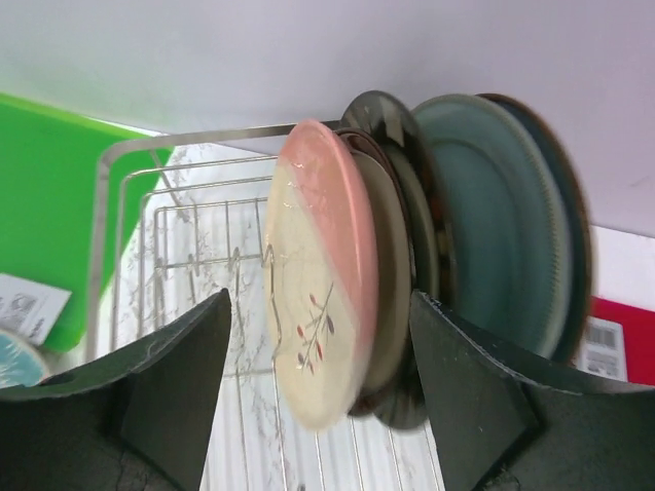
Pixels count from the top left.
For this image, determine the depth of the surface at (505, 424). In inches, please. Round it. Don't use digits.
three inches
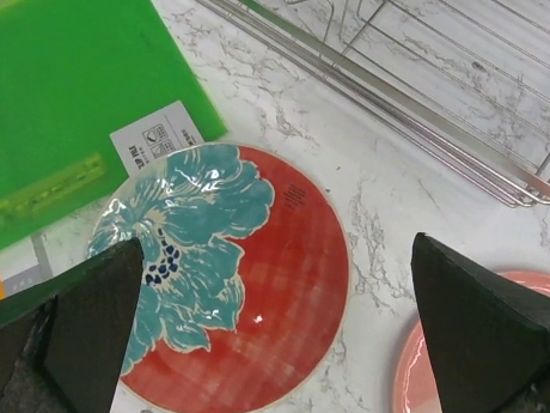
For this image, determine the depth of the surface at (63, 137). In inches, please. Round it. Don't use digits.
seventeen inches
